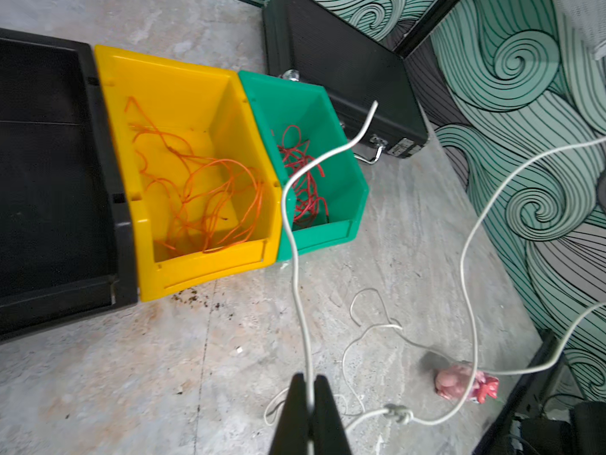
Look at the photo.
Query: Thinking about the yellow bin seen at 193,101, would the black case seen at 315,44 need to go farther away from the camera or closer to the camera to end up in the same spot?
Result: closer
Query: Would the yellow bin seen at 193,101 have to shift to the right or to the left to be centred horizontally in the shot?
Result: right
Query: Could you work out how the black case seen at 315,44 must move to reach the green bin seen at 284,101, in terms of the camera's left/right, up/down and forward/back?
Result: left: 1.6 inches / down: 4.3 inches / back: 3.1 inches
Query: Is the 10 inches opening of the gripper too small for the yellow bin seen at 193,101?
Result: no
